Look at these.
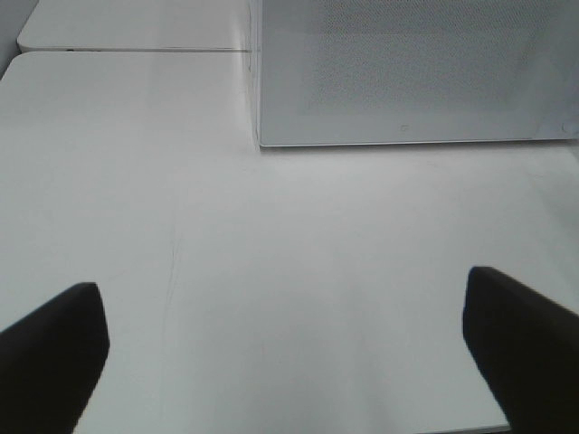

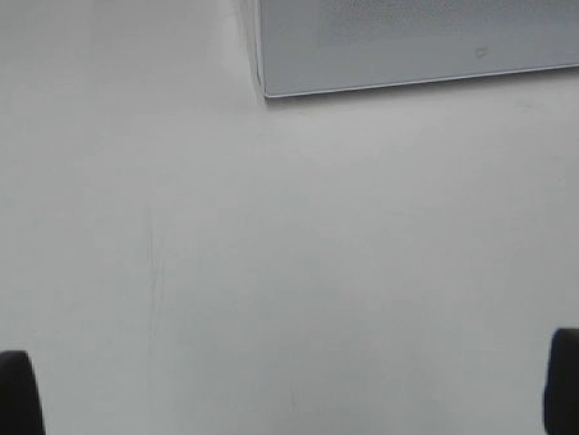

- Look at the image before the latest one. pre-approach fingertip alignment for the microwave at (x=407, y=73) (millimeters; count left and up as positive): -136, +25
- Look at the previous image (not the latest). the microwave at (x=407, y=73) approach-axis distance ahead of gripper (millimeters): 400
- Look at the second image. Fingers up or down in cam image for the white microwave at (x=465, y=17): up
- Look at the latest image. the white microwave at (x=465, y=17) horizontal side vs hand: right
